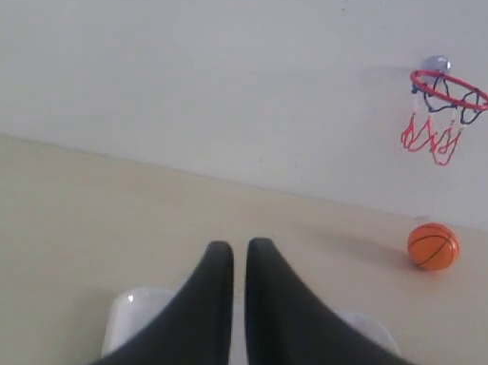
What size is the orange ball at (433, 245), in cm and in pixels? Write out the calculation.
True span ≈ 6.0 cm
Edge pixels: (433, 222), (433, 271)
Span in the image = 271 − 222 = 49 px
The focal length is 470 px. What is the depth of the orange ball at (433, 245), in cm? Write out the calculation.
Distance = focal length × true span ÷ span in the image = 470 × 6.0 ÷ 49 = 57.6 cm
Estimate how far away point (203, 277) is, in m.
0.09
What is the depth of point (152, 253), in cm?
50.1
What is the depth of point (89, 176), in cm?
63.0
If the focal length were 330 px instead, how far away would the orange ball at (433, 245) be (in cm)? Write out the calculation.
Distance = focal length × true span ÷ span in the image = 330 × 6.0 ÷ 49 = 40.4 cm
